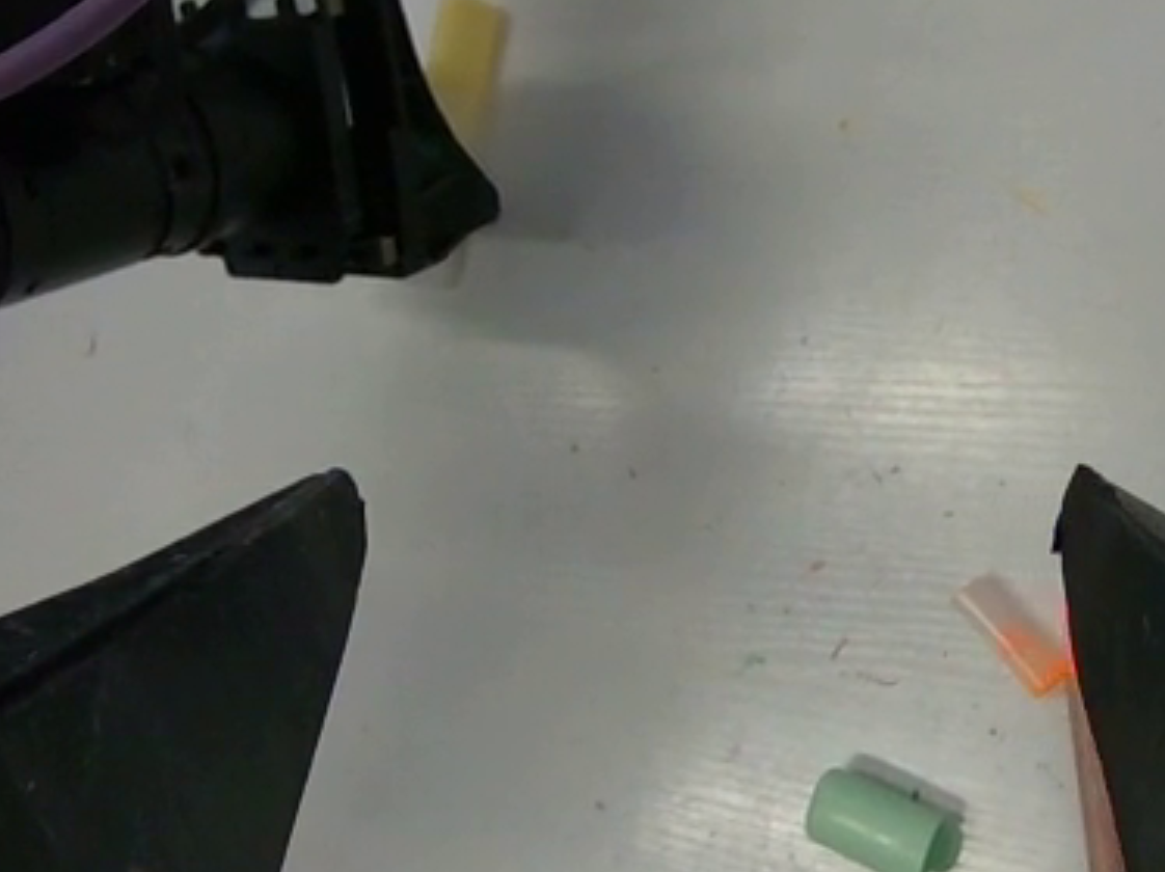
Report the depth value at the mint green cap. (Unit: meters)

0.373m

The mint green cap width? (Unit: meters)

0.025m

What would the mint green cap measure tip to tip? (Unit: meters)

0.048m

